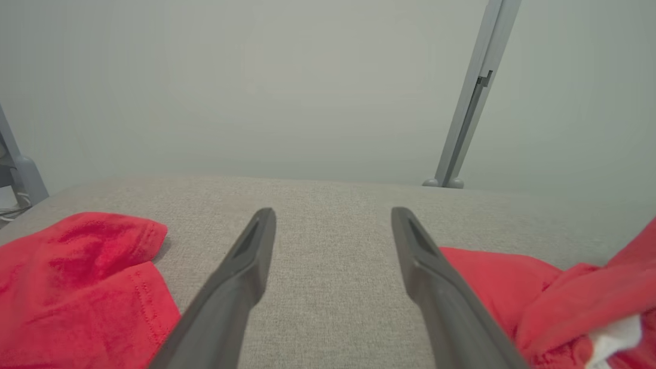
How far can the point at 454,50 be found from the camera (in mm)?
588

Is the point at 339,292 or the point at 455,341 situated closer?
the point at 455,341

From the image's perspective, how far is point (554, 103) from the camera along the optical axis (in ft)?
2.129

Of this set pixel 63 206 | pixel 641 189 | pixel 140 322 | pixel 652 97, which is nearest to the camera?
pixel 140 322

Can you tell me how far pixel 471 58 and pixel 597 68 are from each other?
0.299 metres

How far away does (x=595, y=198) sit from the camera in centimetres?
77.7

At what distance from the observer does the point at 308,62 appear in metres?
0.589

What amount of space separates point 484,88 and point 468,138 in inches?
4.60

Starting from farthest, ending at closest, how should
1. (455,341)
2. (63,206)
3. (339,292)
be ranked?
(63,206) > (339,292) > (455,341)

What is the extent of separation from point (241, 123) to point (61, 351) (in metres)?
0.546

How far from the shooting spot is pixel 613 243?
12.35 inches

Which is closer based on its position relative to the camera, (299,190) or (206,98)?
(299,190)

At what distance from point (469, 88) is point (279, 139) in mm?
432

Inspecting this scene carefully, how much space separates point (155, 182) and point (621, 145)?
1.030 m

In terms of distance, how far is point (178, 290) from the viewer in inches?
8.57

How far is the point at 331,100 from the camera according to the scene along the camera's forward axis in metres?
0.627

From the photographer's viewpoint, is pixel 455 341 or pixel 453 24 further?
pixel 453 24

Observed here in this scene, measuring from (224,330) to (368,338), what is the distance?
0.514 ft

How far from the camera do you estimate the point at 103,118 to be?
623mm

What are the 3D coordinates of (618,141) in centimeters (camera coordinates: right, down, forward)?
(73.9, -11.0, 69.3)

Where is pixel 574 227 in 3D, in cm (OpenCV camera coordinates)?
(30.4, 5.3, 34.0)

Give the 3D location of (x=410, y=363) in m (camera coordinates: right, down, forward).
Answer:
(0.052, 0.114, 0.179)

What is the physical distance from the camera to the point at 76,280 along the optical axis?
18.7cm
